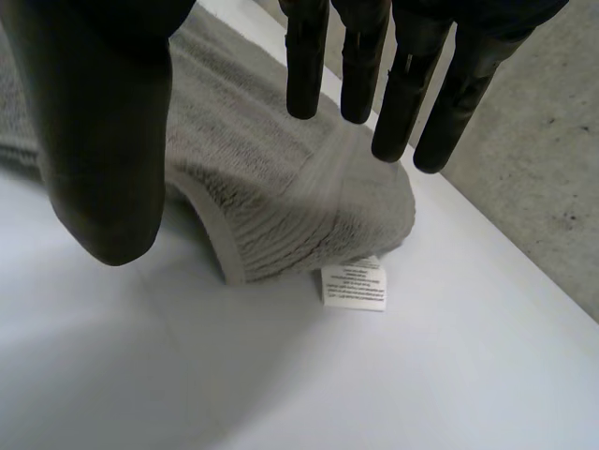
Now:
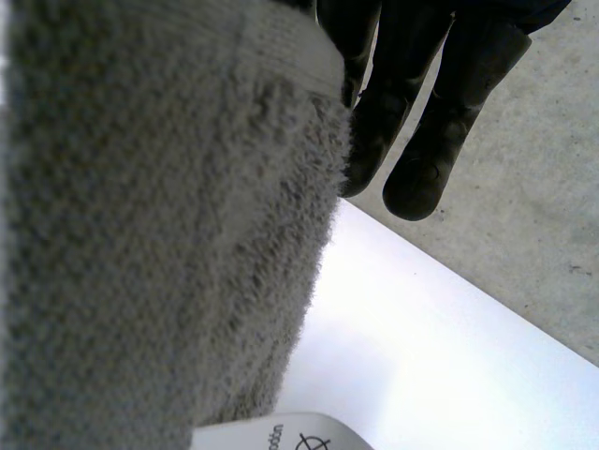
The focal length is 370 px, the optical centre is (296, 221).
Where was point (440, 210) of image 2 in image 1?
[570, 215]
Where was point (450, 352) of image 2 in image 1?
[579, 396]
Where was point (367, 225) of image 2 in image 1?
[470, 213]
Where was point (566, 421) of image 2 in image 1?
out of view
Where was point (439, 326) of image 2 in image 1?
[561, 358]
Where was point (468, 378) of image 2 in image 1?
out of view
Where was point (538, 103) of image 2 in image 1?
out of view
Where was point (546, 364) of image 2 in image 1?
out of view
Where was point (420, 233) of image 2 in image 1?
[534, 239]
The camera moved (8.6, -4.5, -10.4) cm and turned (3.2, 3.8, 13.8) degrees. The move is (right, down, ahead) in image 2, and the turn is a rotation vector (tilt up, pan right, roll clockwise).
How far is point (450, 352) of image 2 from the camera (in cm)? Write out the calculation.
In image 1: (579, 396)
Lens distortion: small
With the camera's turn undone = (579, 396) rotated by (-3.2, -3.8, -13.8) degrees = (582, 344)
Disparity in x = 582 - 450 = 132 px
Pixels from centre = 582 - 296 = 286 px
Depth = (focal length * move right - pixels from centre * move ahead) / disparity = (370 * 8.6 - 286 * (-10.4)) / 132 = (3182 - (-2974.4)) / 132 = 6156.4 / 132 = 46.6 cm
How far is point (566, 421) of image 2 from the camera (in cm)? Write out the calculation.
In image 1: out of view, so can't triangulate
Estimated depth ≈ 42.3 cm
